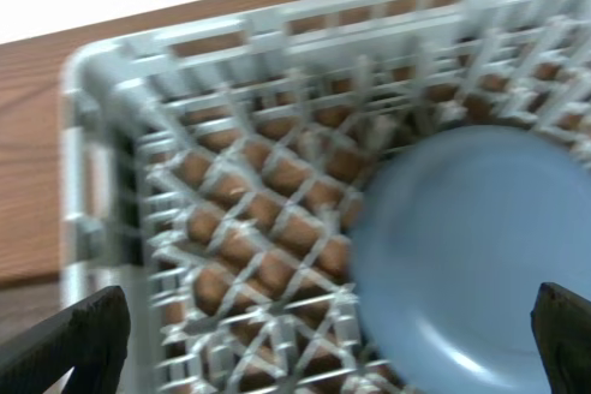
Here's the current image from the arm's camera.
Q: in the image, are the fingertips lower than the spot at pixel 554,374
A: nope
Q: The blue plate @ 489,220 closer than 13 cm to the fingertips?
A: nope
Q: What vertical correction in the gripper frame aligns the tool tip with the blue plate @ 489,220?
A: 5.4 cm down
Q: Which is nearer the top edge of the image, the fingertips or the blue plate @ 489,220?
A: the blue plate @ 489,220
